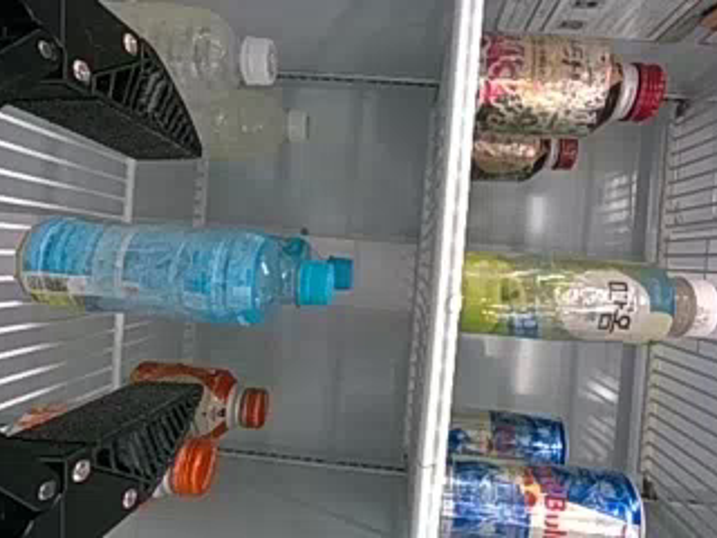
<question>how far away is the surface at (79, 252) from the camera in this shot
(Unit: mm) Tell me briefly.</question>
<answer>The depth of the surface at (79, 252) is 325 mm.</answer>
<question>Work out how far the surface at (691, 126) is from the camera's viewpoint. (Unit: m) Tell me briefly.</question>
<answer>The camera is separated from the surface at (691, 126) by 0.526 m.</answer>
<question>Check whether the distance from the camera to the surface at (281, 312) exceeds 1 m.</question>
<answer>No.</answer>
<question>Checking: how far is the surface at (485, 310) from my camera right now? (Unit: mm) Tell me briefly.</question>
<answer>The z-distance from the camera to the surface at (485, 310) is 312 mm.</answer>
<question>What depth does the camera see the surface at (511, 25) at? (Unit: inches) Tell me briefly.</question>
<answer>Seen from the camera, the surface at (511, 25) lies at a depth of 16.5 in.</answer>
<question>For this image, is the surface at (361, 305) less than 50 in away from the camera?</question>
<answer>Yes.</answer>
